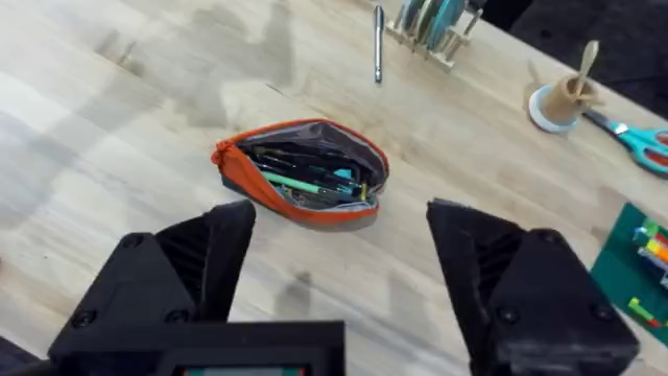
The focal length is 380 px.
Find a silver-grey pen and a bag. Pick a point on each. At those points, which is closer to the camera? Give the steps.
Silver-grey pen: pixel (379, 15), depth ≈ 63.8 cm
Bag: pixel (309, 147), depth ≈ 52.4 cm
Depths: 52.4 < 63.8
Closer to the camera: bag
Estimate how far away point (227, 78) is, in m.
0.576
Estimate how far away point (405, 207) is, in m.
0.558
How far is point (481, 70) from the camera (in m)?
0.645
